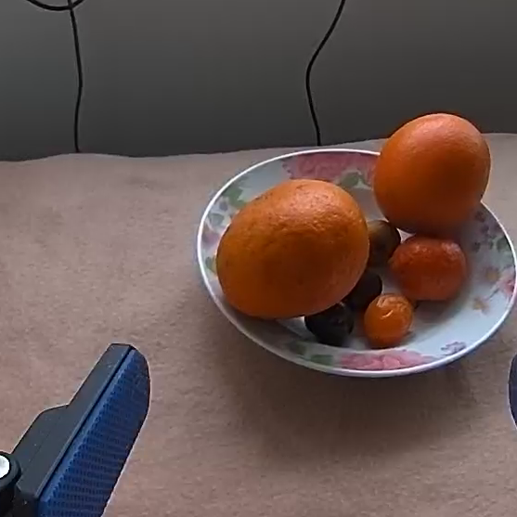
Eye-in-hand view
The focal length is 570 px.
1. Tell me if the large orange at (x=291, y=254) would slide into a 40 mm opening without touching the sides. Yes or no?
No
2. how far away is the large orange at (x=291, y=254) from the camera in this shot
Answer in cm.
~24 cm
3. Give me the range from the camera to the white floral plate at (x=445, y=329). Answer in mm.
~281 mm
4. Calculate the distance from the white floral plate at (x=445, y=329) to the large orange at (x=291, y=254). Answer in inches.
~4 in
